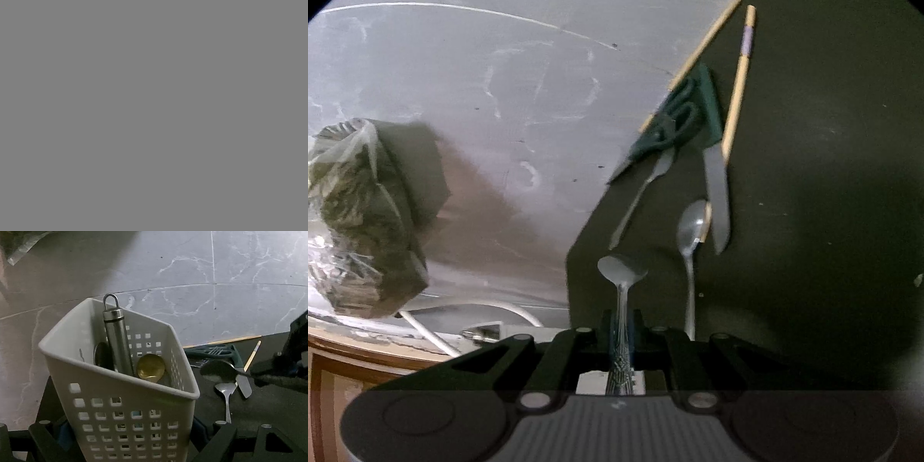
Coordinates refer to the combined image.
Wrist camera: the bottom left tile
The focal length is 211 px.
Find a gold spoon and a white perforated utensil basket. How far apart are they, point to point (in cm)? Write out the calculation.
Gold spoon: at (150, 367), depth ≈ 19.4 cm
White perforated utensil basket: at (125, 405), depth ≈ 10.6 cm
Gap across the image ≈ 2.6 cm
Depth gap = 19.4 - 10.6 = 8.8 cm
Straight-line distance = sqrt(gap across the image^2 + depth gap^2) = sqrt(2.6^2 + 8.8^2) = 9.2 cm
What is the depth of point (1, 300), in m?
0.346
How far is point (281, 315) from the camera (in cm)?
47.0
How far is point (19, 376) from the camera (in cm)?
42.6
